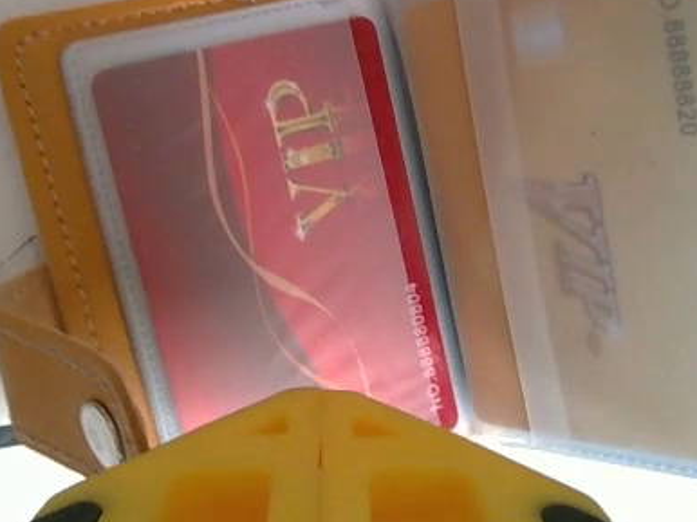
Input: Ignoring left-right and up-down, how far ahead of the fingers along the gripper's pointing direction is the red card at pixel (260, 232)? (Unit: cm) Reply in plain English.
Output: Along the gripper's pointing direction, the red card at pixel (260, 232) lies ahead of the fingertips by 3.8 cm.
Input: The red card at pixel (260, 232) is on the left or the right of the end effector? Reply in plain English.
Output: To grasp the red card at pixel (260, 232), the jaws have to slide left.
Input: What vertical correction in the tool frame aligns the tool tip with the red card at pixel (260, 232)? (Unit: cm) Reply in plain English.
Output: In gripper coordinates, the vertical delta from the gripper's pointing axis to the red card at pixel (260, 232) is 0.6 cm up.
